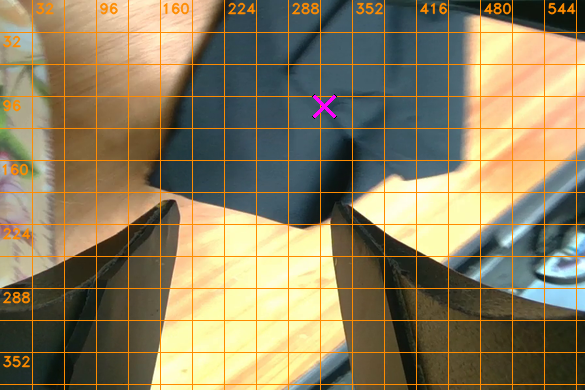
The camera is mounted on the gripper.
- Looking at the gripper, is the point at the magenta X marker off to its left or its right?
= right
